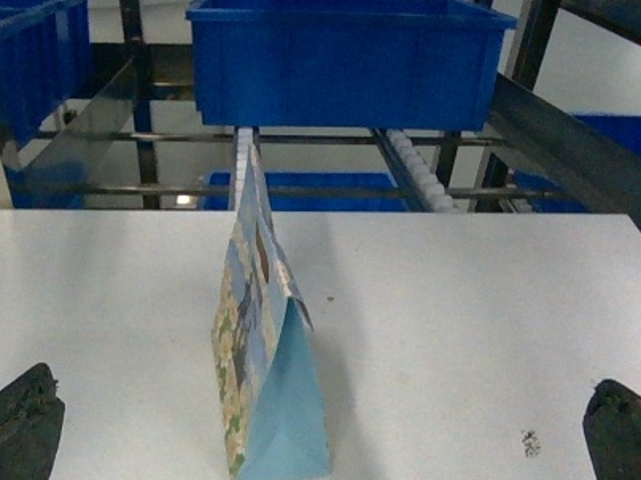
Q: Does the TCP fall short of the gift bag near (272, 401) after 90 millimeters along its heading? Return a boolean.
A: True
